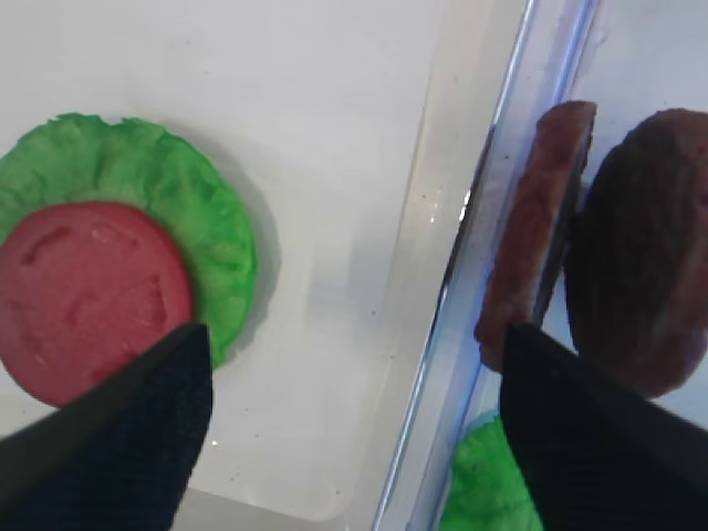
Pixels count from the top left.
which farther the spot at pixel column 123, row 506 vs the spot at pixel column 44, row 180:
The spot at pixel column 44, row 180
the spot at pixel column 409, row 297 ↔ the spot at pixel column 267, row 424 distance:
8.8 cm
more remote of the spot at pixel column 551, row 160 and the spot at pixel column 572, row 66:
The spot at pixel column 572, row 66
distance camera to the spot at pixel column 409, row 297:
23.5 cm
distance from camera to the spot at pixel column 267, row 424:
24.8 cm
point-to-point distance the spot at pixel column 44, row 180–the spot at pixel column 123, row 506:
17.8 cm
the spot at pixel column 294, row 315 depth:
23.9 cm
